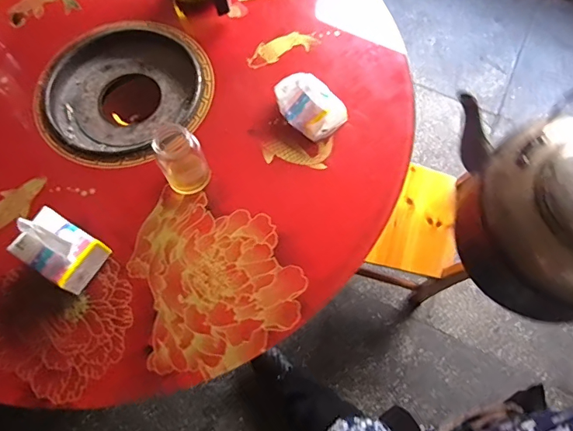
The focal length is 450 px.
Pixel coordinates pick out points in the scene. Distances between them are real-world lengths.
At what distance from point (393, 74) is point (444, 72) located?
100.0 cm

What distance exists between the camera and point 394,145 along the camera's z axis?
2.789 feet

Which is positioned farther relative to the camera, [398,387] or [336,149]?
[398,387]

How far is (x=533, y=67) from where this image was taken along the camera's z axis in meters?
1.802

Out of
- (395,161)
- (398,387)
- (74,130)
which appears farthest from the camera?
(398,387)

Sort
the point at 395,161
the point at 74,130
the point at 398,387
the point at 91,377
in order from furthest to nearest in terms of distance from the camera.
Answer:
the point at 398,387
the point at 74,130
the point at 395,161
the point at 91,377

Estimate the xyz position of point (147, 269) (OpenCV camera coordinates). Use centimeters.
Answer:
(-23.8, 9.2, 78.6)

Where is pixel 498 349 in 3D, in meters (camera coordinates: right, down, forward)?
(0.651, 0.408, 1.373)

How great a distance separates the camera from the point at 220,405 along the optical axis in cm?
130.5

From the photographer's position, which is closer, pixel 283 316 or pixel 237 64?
pixel 283 316

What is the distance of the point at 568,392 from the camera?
1337 millimetres

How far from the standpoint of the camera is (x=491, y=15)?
6.155ft

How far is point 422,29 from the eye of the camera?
1857 millimetres

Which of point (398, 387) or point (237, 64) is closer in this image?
point (237, 64)

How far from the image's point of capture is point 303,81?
2.768 ft

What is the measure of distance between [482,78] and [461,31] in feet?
0.799

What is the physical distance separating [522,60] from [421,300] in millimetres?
1130

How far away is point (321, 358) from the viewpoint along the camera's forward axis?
133.7cm

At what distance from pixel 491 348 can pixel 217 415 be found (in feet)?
2.749

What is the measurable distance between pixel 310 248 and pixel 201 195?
22.5 centimetres

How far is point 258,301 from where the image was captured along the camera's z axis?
760 millimetres

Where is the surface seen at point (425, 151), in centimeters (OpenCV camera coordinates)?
(51.2, -23.8, 163.4)

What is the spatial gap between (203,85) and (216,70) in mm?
42
